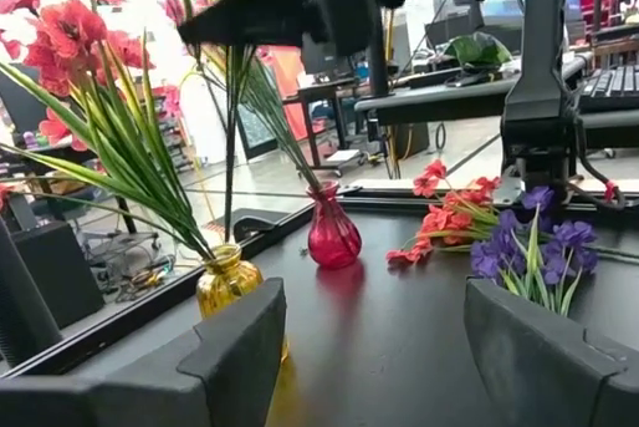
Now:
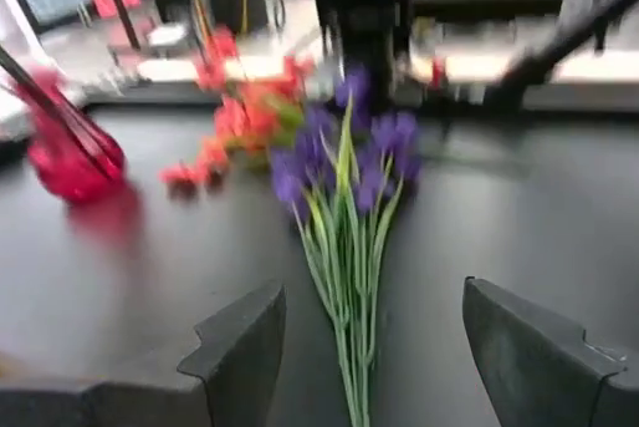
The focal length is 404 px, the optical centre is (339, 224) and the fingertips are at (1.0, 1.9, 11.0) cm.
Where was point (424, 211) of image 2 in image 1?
[602, 290]
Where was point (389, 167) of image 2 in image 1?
[570, 257]
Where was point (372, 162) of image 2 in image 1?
[555, 253]
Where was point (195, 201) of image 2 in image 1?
[407, 272]
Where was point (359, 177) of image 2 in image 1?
[545, 263]
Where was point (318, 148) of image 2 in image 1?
[510, 240]
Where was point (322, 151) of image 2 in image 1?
[513, 242]
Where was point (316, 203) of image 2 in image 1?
[510, 278]
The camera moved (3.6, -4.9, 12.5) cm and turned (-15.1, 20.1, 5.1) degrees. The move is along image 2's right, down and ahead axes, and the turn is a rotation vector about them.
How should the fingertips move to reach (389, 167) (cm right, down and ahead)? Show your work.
Same point in image 1: (570, 257)
Lens distortion: small
With the camera's turn undone = (570, 257) rotated by (15.1, -20.1, -5.1) degrees = (407, 138)
Disparity in y = 138 - 167 = -29 px
Pixels from centre = 138 - 224 = -86 px
Depth = (focal length * move down - pixels from centre * move ahead) / disparity = (404 * (-4.9) - (-86) * 12.5) / (-29) = (-1979.6 - (-1075)) / (-29) = -904.6 / (-29) = 31.2 cm
Right of the camera = (x - centre x) * depth / focal length = (389 - 339) * 31.2 / 404 = 3.9 cm
Down from the camera = (y - centre y) * depth / focal length = (167 - 224) * 31.2 / 404 = -4.4 cm
From the fingertips = (right, down, depth) - fingertips = (3.9, -4.4, 31.2) - (1.0, 1.9, 11.0) = (2.9, -6.3, 20.2) cm
Is that point where the fingertips would close? no
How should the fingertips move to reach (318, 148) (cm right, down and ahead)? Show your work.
Same point in image 1: (510, 240)
Lens distortion: small
With the camera's turn undone = (510, 240) rotated by (15.1, -20.1, -5.1) degrees = (357, 126)
Disparity in x = 357 - 318 = 39 px
Pixels from centre = 357 - 339 = 18 px
Depth = (focal length * move right - pixels from centre * move ahead) / disparity = (404 * 3.6 - 18 * 12.5) / 39 = (1454.4 - 225) / 39 = 1229.4 / 39 = 31.5 cm
Right of the camera = (x - centre x) * depth / focal length = (318 - 339) * 31.5 / 404 = -1.6 cm
Down from the camera = (y - centre y) * depth / focal length = (148 - 224) * 31.5 / 404 = -5.9 cm
From the fingertips = (right, down, depth) - fingertips = (-1.6, -5.9, 31.5) - (1.0, 1.9, 11.0) = (-2.6, -7.8, 20.5) cm
Is that point where the fingertips would close? no
